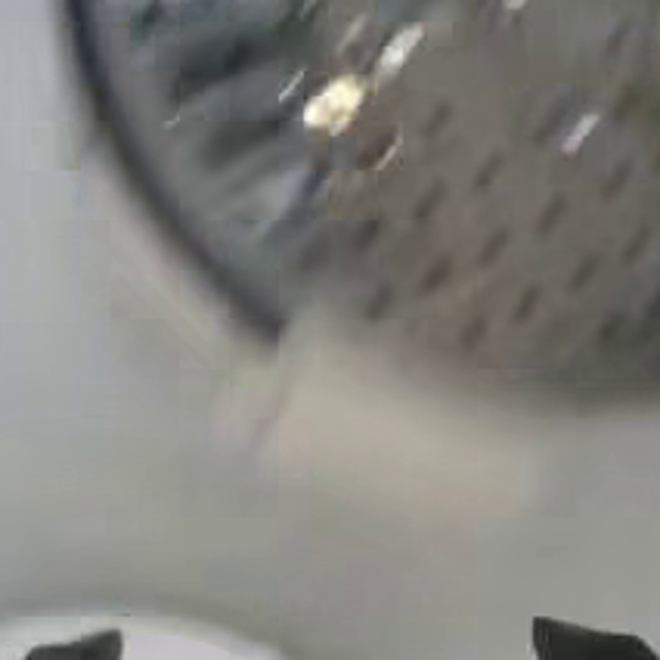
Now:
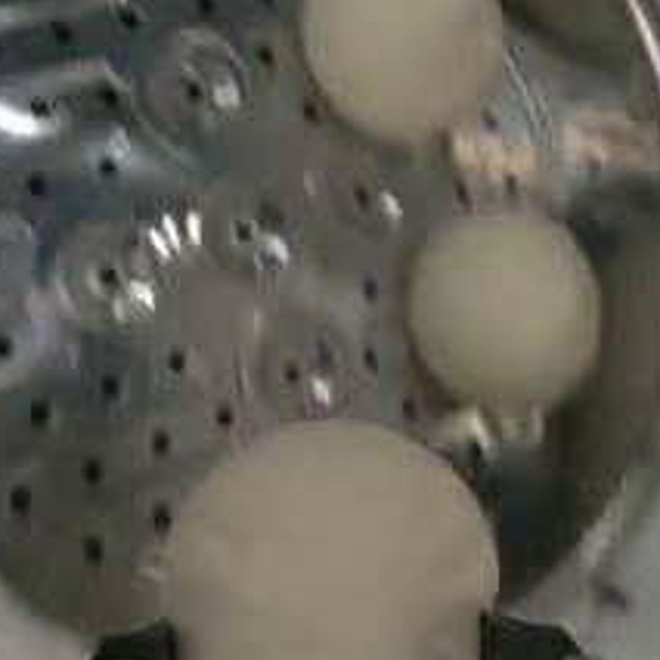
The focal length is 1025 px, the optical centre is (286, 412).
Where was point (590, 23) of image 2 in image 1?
out of view
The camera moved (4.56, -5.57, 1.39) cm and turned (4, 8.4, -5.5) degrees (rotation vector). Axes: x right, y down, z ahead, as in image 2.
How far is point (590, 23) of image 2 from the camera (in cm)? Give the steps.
Match in image 1: out of view, so can't triangulate
Depth by eye ~ 36.9 cm
